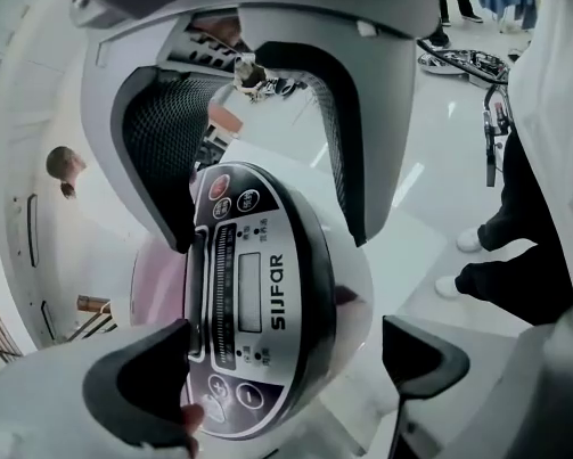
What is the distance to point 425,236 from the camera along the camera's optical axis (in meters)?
0.20

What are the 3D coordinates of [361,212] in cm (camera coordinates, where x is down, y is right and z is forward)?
(-0.9, 3.9, 8.6)

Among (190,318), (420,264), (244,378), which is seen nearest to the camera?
(244,378)

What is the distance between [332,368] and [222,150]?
2.80 m

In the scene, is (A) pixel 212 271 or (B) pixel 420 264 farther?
(B) pixel 420 264

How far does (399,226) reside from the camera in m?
0.23

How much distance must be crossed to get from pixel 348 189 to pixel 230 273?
74mm

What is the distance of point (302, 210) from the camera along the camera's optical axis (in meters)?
0.10

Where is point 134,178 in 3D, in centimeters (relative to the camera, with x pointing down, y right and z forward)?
(-2.6, -7.5, 6.8)

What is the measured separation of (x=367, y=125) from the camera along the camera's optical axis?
0.06m

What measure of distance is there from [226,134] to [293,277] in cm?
279.5

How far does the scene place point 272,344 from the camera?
6.8cm

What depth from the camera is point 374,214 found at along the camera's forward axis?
8.8 cm

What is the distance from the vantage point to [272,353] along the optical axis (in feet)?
0.22

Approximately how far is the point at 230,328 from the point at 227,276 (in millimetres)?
27

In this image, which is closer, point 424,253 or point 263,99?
point 424,253

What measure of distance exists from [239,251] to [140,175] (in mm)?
65

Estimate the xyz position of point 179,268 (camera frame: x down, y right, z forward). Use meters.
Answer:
(0.025, -0.071, 0.101)

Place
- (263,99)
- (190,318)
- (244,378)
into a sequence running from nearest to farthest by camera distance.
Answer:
(244,378) < (190,318) < (263,99)

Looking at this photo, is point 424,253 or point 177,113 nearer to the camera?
point 177,113

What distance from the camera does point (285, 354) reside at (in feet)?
0.21

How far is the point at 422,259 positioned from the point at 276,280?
22.3 centimetres

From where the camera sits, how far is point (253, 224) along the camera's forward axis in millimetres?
93
